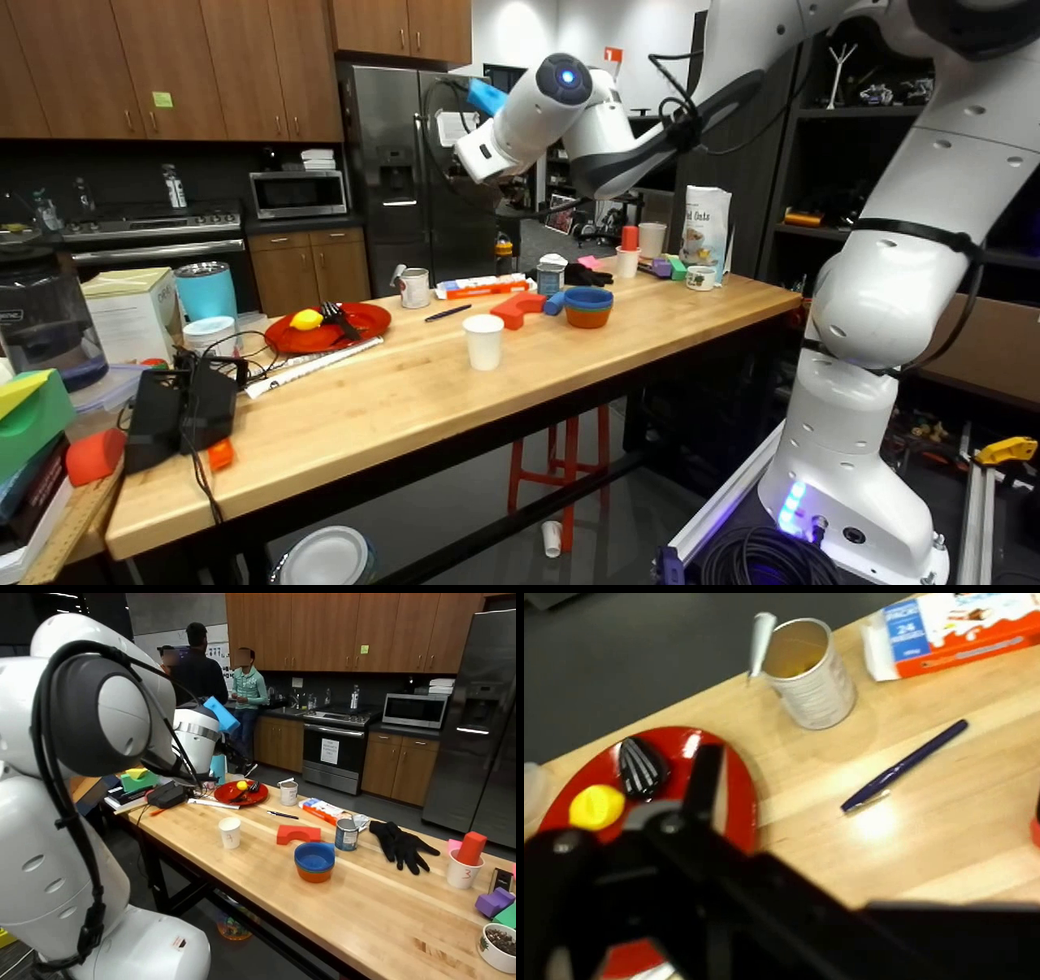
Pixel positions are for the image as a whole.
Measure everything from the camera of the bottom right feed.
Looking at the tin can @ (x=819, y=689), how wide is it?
about 4.0 inches
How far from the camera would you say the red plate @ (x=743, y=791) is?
about 23.0 inches
